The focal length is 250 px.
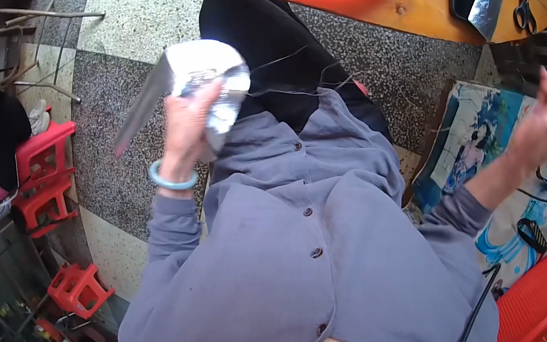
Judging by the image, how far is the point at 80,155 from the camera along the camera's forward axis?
123.1 centimetres

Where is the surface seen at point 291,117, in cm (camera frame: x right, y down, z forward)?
(2.7, -8.3, 37.7)

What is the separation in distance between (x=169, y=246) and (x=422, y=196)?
86.2 centimetres

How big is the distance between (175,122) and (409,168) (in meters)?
1.018

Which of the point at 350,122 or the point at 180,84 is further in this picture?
the point at 350,122

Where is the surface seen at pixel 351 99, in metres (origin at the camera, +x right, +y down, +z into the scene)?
(0.120, -0.111, 0.355)

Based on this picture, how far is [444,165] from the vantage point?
74.5cm

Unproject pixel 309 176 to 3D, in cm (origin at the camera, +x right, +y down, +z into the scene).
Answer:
(4.9, 0.8, 33.7)

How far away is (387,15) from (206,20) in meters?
0.284

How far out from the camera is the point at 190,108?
11.39 inches

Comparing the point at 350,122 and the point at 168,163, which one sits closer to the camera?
the point at 168,163

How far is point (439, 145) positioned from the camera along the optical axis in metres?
0.810

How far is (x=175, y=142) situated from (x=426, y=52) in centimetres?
100.4

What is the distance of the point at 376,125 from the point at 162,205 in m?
0.345

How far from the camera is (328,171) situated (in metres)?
0.331

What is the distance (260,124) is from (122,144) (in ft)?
0.817

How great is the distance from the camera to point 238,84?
1.038 ft

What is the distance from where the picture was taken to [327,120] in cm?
33.5

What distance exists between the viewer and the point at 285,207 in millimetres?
298

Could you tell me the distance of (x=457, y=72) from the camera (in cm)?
77.7
